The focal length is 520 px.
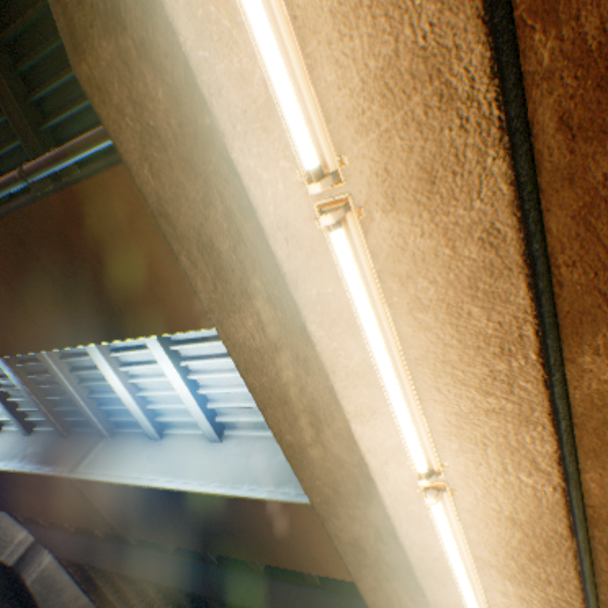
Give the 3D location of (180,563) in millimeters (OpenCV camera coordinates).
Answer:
(-4559, 9566, 17784)

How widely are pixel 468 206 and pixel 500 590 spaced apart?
3774 millimetres

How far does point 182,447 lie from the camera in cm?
1044

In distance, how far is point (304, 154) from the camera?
302 cm

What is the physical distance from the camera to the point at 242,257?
4.56m

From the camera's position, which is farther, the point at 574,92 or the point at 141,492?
the point at 141,492

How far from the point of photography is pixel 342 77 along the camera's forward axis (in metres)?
2.87

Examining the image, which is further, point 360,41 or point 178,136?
point 178,136

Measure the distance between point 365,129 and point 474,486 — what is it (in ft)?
9.19

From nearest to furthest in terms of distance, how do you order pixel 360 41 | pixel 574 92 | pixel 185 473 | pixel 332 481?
pixel 360 41 < pixel 574 92 < pixel 332 481 < pixel 185 473

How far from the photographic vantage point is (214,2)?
2917 mm

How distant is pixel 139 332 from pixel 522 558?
5274 millimetres

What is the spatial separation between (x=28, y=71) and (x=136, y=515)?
8499mm

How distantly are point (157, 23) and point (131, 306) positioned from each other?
3829 millimetres

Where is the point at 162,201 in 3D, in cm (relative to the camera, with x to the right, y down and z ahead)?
(-122, -84, 457)

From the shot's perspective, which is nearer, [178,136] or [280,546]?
[178,136]

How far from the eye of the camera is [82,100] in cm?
733

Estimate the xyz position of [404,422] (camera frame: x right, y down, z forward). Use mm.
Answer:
(733, 889, 3822)

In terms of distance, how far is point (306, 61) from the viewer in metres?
2.90

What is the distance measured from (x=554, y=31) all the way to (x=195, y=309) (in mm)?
4509

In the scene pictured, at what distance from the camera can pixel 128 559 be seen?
743 inches

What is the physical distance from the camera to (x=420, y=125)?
285 cm

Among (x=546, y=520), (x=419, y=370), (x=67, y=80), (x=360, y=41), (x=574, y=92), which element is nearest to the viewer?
(x=360, y=41)
